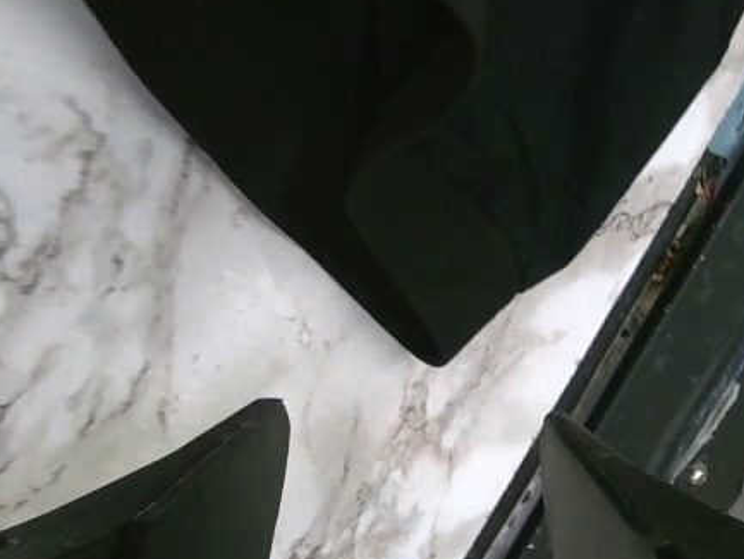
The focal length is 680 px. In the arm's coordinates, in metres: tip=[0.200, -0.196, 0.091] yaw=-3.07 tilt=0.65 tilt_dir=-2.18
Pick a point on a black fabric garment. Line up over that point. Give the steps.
Black fabric garment: at (439, 100)
Where the gripper would land: (303, 320)
Gap right in the picture ≈ 0.028 m
Gap up in the picture ≈ 0.067 m
Picture right, in the arm's axes = (cos(yaw), sin(yaw)) = (cos(-3.07), sin(-3.07)) = (-0.997, -0.072)
Picture up, in the arm's axes = (-sin(yaw), cos(yaw)) = (0.072, -0.997)
Move = gap right × picture right + gap up × picture up = 0.028 × (-0.997, -0.072) + 0.067 × (0.072, -0.997) = (-0.023, -0.069) m
New position = tip + move = (0.200, -0.196) + (-0.023, -0.069) = (0.177, -0.265) m
Distance to move = √((-0.023)² + (-0.069)²) = 0.073 m
Already lined up (within 0.02 m)? 0.073 ≥ 0.02, so no
